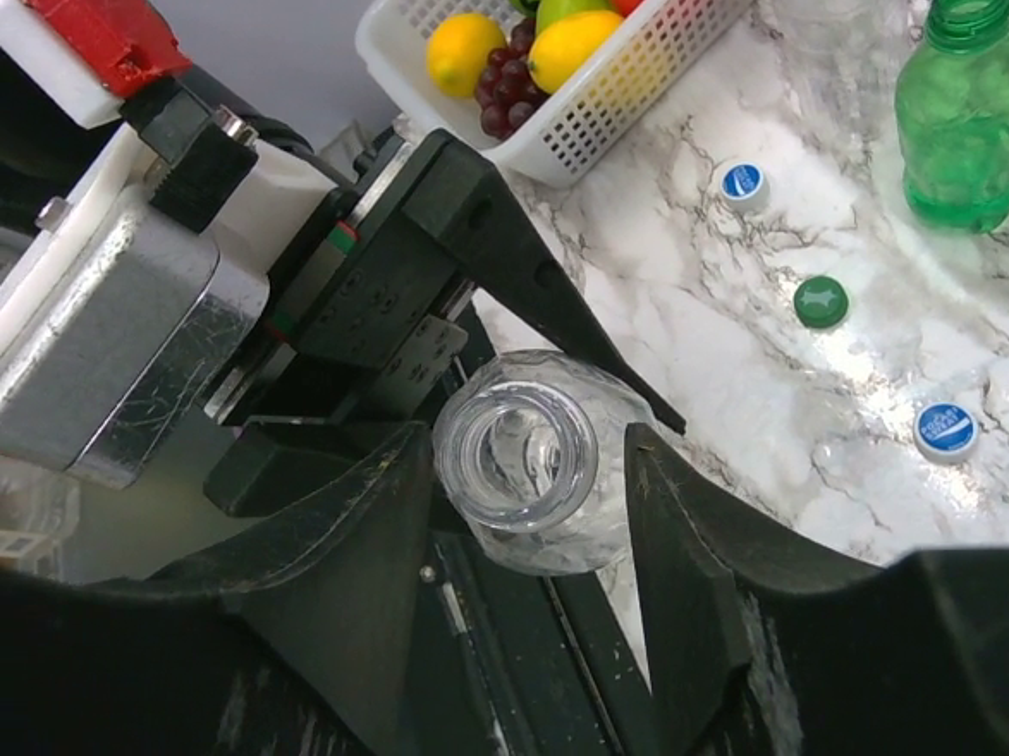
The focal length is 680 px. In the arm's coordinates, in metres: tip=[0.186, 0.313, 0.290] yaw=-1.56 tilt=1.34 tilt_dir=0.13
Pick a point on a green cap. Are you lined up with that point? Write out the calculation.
Green cap: pixel (822, 301)
Spot straight below the gripper: (542, 444)
Gap right in the image: about 0.050 m
Gap up in the image: about 0.144 m
Image right, in the arm's axes = (cos(yaw), sin(yaw)) = (cos(-1.56), sin(-1.56)) = (0.011, -1.000)
Image up, in the arm's axes = (-sin(yaw), cos(yaw)) = (1.000, 0.011)
Move = gap right * image right + gap up * image up = 0.050 * (0.011, -1.000) + 0.144 * (1.000, 0.011) = (0.145, -0.048) m
New position = tip + move = (0.186, 0.313) + (0.145, -0.048) = (0.331, 0.265) m
Length of the move = sqrt(0.145^2 + (-0.048)^2) = 0.153 m
Lined up (within 0.02 m)? 0.153 >= 0.02, so no
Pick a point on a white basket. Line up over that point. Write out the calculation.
White basket: pixel (585, 119)
Spot straight below the gripper: (542, 444)
Gap right in the image: about -0.075 m (measured in the arm's xy plane; from this camera angle, the point appears right of the landing spot)
Gap up in the image: about 0.299 m
Image right, in the arm's axes = (cos(yaw), sin(yaw)) = (cos(-1.56), sin(-1.56)) = (0.011, -1.000)
Image up, in the arm's axes = (-sin(yaw), cos(yaw)) = (1.000, 0.011)
Move = gap right * image right + gap up * image up = -0.075 * (0.011, -1.000) + 0.299 * (1.000, 0.011) = (0.298, 0.078) m
New position = tip + move = (0.186, 0.313) + (0.298, 0.078) = (0.484, 0.391) m
Length of the move = sqrt(0.298^2 + 0.078^2) = 0.308 m
Already lined up (within 0.02 m)? 0.308 >= 0.02, so no
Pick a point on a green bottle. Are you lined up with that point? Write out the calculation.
Green bottle: pixel (972, 103)
Spot straight below the gripper: (542, 444)
Gap right in the image: about 0.132 m
Gap up in the image: about 0.170 m
Image right, in the arm's axes = (cos(yaw), sin(yaw)) = (cos(-1.56), sin(-1.56)) = (0.011, -1.000)
Image up, in the arm's axes = (-sin(yaw), cos(yaw)) = (1.000, 0.011)
Move = gap right * image right + gap up * image up = 0.132 * (0.011, -1.000) + 0.170 * (1.000, 0.011) = (0.171, -0.130) m
New position = tip + move = (0.186, 0.313) + (0.171, -0.130) = (0.357, 0.183) m
Length of the move = sqrt(0.171^2 + (-0.130)^2) = 0.215 m
Lined up (within 0.02 m)? 0.215 >= 0.02, so no
